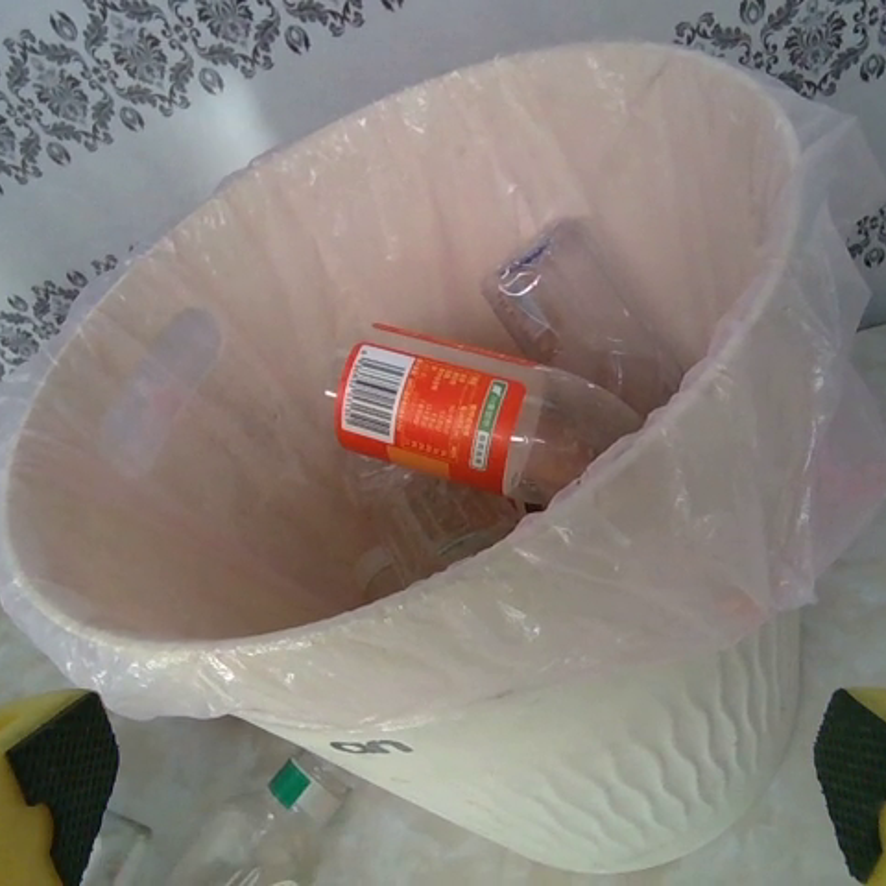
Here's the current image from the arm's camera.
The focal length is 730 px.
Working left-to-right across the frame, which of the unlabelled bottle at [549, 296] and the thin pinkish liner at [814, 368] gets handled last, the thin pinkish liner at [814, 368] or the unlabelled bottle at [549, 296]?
the thin pinkish liner

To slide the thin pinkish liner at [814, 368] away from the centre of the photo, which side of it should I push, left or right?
left

